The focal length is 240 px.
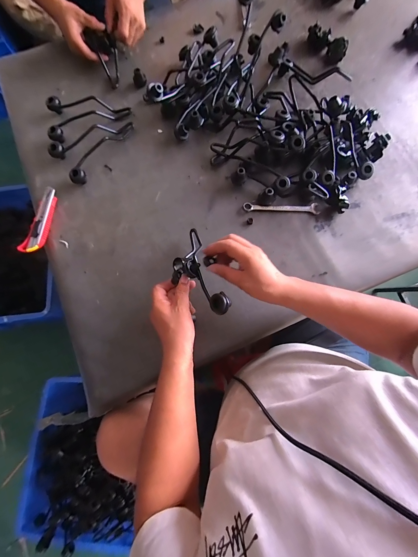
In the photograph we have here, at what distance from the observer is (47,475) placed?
0.861 metres

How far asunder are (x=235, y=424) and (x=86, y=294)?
37.1cm

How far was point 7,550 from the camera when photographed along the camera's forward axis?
1.024m

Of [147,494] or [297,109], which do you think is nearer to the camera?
[147,494]

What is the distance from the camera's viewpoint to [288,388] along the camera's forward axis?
0.355 metres

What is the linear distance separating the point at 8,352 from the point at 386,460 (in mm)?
1514

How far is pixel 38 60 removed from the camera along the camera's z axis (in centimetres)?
63.7

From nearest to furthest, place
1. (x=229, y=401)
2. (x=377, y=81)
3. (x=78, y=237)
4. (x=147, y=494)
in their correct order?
(x=147, y=494)
(x=229, y=401)
(x=78, y=237)
(x=377, y=81)

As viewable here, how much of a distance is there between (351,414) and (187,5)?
1.009 m

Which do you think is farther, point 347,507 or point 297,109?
point 297,109

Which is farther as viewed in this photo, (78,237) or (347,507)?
(78,237)

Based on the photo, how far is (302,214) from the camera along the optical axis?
529mm

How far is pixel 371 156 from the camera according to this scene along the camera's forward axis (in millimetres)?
525

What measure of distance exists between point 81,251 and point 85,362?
0.750 ft

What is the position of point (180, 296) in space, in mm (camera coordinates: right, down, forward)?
(-48, 31, 409)

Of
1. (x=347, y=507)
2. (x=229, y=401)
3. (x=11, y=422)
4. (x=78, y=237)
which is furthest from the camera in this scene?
(x=11, y=422)

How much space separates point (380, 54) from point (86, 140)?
0.757 m

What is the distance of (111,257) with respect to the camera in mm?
518

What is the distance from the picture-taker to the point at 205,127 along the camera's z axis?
1.885ft

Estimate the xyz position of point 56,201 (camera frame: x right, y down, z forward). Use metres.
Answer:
(-0.339, -0.171, 0.538)

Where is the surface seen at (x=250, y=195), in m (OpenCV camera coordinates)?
(0.093, -0.186, 0.540)

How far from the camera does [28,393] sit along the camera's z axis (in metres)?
1.144

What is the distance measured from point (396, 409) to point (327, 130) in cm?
53.0
